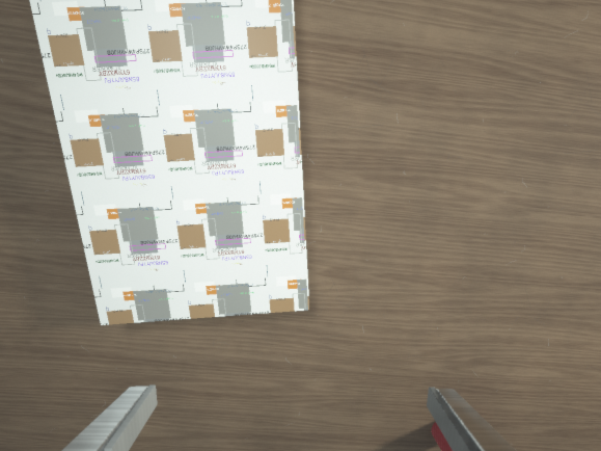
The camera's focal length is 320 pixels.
### I need to line up with the book. How far sideways?
Something like 6.8 centimetres left.

### Which horizontal and vertical shift centers the end effector on the spot at pixel (x=371, y=69)?
5.1 centimetres right and 14.0 centimetres up, roughly.

### In the picture from the camera on the wrist, what's the up/down difference between the book and the gripper's direction line?
8.4 centimetres up in the wrist view.

